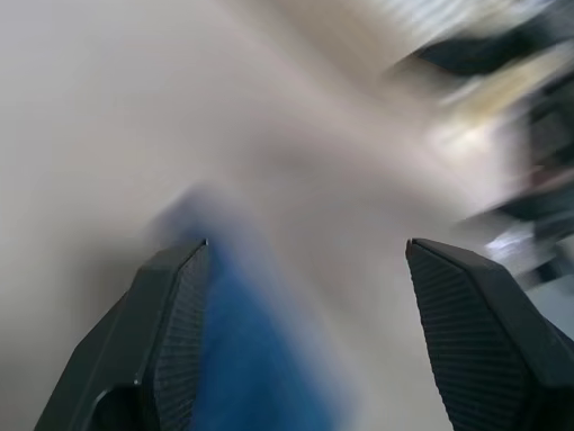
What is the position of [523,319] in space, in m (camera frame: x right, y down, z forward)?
(0.035, 0.016, 0.067)

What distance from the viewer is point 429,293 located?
0.305ft

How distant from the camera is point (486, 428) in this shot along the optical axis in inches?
2.70

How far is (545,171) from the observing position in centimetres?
19.3

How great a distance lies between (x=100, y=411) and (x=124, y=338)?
0.036 feet

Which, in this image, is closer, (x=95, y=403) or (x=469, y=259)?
(x=95, y=403)

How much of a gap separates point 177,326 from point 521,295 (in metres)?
0.056

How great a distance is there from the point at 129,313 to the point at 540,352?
0.197ft

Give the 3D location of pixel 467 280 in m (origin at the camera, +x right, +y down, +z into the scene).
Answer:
(0.031, 0.011, 0.076)

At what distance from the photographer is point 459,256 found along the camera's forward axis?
86mm

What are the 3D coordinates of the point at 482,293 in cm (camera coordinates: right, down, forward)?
(3.1, 1.3, 7.2)

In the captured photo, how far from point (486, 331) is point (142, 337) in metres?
0.052

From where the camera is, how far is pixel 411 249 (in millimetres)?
103

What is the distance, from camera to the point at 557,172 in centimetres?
18.9

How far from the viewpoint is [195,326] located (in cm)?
8.3

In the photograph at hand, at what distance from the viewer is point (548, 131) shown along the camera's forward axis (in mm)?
192

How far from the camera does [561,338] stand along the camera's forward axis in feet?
0.214

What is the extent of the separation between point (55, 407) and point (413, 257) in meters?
0.077
